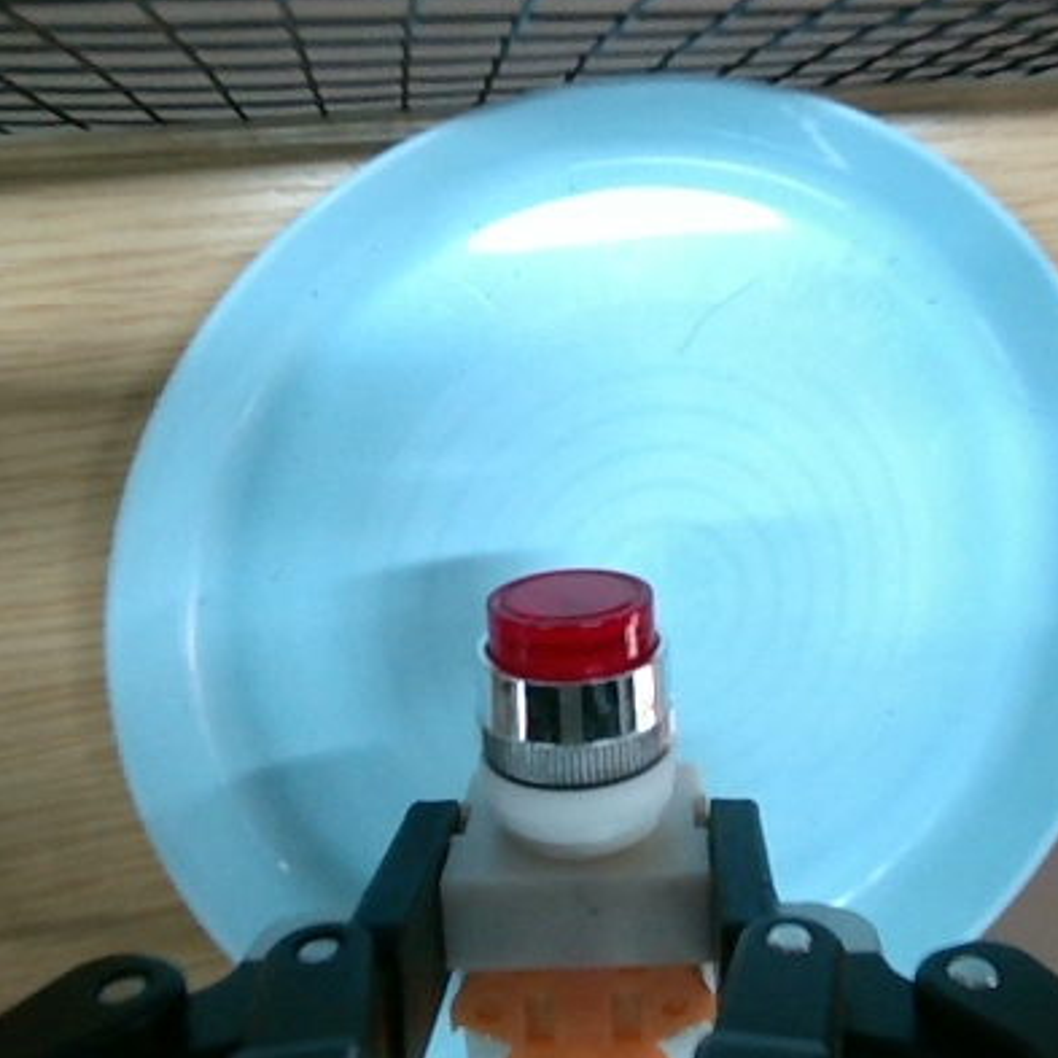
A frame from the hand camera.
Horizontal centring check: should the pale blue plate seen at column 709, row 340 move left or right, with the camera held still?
left
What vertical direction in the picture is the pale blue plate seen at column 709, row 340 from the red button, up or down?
up
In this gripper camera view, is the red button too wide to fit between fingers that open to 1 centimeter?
yes
